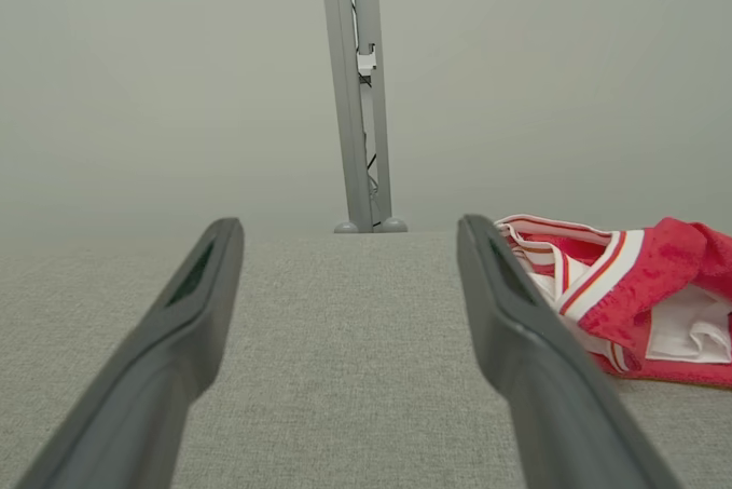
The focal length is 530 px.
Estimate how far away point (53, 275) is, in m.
0.456
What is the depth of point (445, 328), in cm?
33.4
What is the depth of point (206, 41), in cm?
70.9
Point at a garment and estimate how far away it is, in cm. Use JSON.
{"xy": [704, 308], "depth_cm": 30.8}
